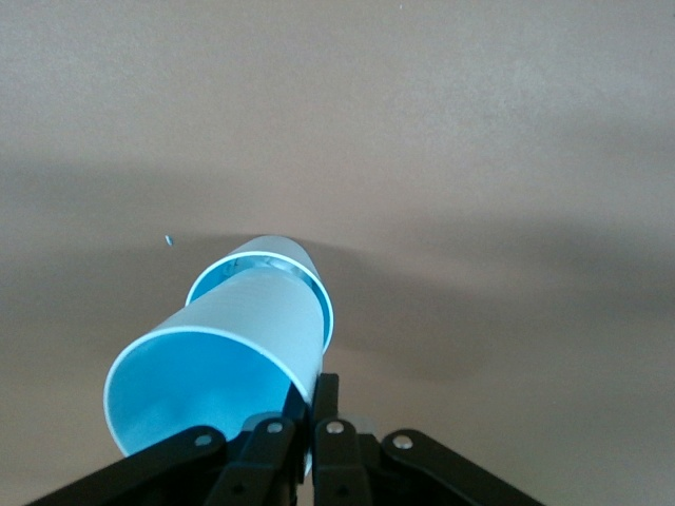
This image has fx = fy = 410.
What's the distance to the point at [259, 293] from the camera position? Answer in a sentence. It's roughly 16.8cm from the lens.
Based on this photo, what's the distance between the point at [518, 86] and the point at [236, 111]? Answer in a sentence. It comes to 18.3cm.
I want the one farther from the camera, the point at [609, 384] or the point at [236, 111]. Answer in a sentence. The point at [609, 384] sits farther back.
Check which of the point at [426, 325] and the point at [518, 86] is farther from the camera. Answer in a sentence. I think the point at [426, 325].
